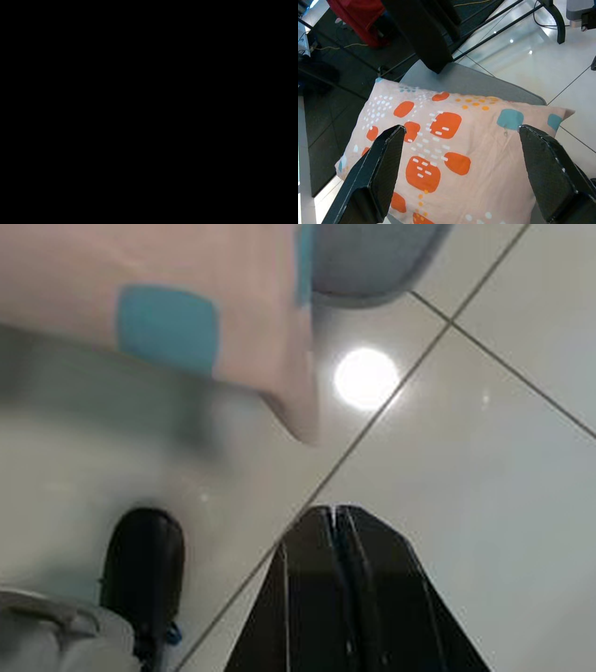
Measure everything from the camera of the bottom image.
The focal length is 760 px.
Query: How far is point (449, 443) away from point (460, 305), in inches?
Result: approx 5.0in
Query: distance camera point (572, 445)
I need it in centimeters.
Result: Roughly 70.0cm from the viewpoint.
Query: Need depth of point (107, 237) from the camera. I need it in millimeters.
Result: Depth: 203mm.
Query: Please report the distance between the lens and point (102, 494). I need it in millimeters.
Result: That's 689mm.
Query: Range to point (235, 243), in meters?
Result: 0.218m, roughly.
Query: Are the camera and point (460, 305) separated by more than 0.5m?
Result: Yes.
